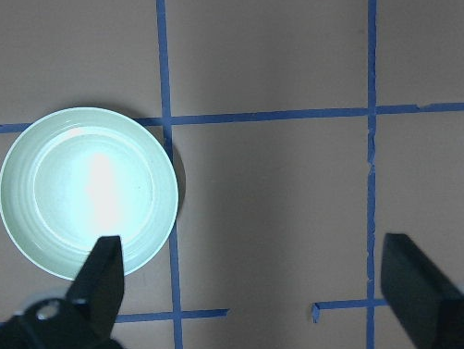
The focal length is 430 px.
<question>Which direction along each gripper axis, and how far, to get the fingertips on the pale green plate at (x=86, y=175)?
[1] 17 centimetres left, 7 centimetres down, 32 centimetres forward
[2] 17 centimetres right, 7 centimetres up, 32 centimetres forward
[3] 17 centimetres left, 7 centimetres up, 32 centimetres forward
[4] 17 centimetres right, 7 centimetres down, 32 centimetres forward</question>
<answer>1</answer>
